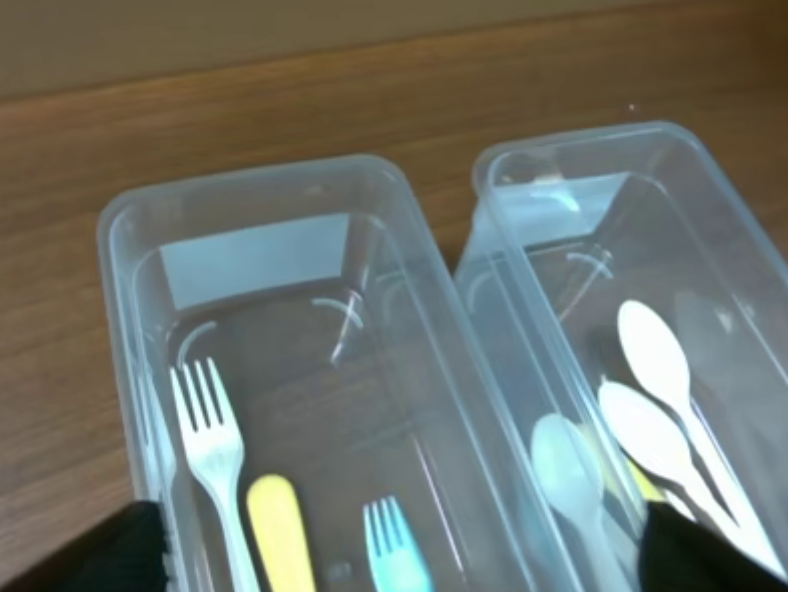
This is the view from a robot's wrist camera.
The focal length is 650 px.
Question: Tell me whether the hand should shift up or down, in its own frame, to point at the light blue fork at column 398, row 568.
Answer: Down

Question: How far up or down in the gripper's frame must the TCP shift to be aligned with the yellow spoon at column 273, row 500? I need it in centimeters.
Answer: Down by 14.3 cm

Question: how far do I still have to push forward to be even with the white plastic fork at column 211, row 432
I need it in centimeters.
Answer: Approximately 18.3 cm

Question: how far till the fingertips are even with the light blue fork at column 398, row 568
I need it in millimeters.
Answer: Approximately 148 mm

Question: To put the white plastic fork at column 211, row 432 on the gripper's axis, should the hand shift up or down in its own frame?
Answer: Down

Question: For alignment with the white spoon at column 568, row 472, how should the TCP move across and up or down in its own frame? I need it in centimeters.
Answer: Right by 8.3 cm, down by 15.0 cm

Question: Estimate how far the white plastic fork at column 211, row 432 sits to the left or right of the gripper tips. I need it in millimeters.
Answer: Left by 93 mm

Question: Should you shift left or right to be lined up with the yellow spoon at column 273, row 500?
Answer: Left

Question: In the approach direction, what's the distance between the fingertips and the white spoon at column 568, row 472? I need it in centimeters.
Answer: Approximately 18.8 cm

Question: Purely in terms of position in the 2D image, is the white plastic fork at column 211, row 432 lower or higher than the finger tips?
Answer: Higher

